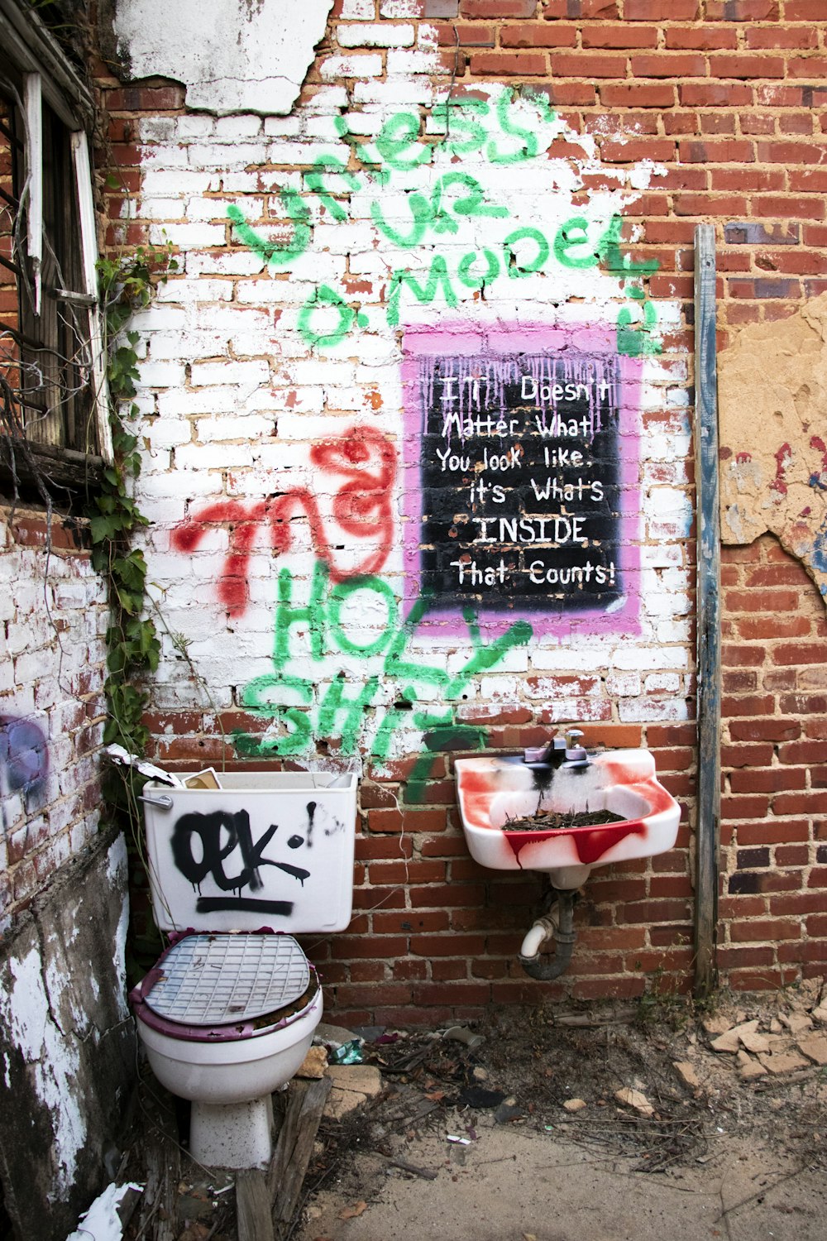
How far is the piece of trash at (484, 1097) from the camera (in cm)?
240.8
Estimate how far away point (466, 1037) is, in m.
2.613
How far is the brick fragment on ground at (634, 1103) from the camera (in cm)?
237.5
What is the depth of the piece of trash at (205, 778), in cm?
252.9
